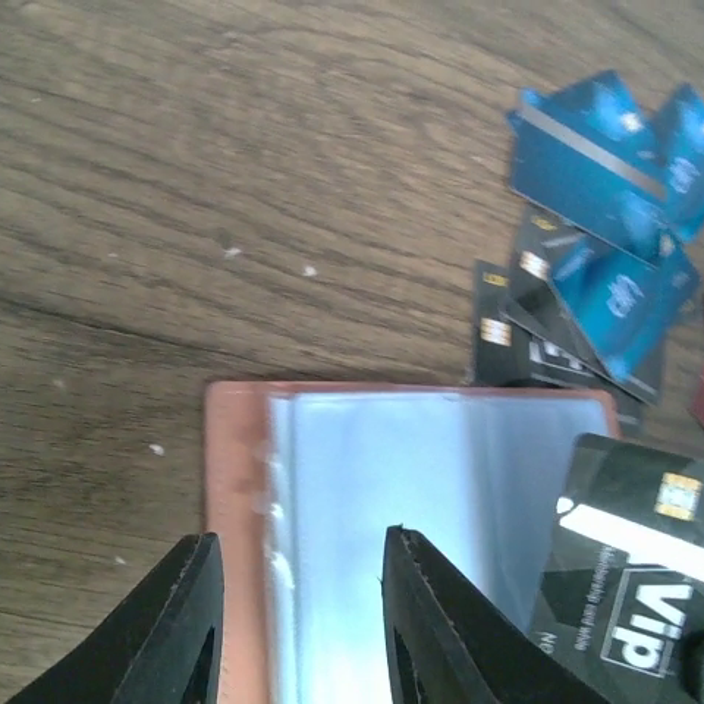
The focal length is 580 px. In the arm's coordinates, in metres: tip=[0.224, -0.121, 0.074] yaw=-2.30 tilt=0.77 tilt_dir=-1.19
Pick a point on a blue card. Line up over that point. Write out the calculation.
Blue card: pixel (625, 301)
Spot straight below the gripper: (207, 541)
Offset right in the image ≈ 0.173 m
Offset up in the image ≈ 0.089 m
Image right, in the arm's axes = (cos(yaw), sin(yaw)) = (cos(-2.30), sin(-2.30)) = (-0.666, -0.746)
Image up, in the arm's axes = (-sin(yaw), cos(yaw)) = (0.746, -0.666)
Move = offset right * image right + offset up * image up = 0.173 * (-0.666, -0.746) + 0.089 * (0.746, -0.666) = (-0.049, -0.188) m
Goal = tip + move = (0.224, -0.121) + (-0.049, -0.188) = (0.175, -0.309) m
Length of the move = sqrt((-0.049)^2 + (-0.188)^2) = 0.194 m
Lined up to begin with (within 0.02 m)? 0.194 >= 0.02, so no
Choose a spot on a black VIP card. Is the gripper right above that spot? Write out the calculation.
Black VIP card: pixel (511, 358)
Spot straight below the gripper: (207, 541)
Offset right in the image ≈ 0.110 m
Offset up in the image ≈ 0.060 m
Image right, in the arm's axes = (cos(yaw), sin(yaw)) = (cos(-2.30), sin(-2.30)) = (-0.666, -0.746)
Image up, in the arm's axes = (-sin(yaw), cos(yaw)) = (0.746, -0.666)
Move = offset right * image right + offset up * image up = 0.110 * (-0.666, -0.746) + 0.060 * (0.746, -0.666) = (-0.029, -0.122) m
Goal = tip + move = (0.224, -0.121) + (-0.029, -0.122) = (0.195, -0.243) m
Length of the move = sqrt((-0.029)^2 + (-0.122)^2) = 0.125 m
Lined up (within 0.02 m)? 0.125 >= 0.02, so no
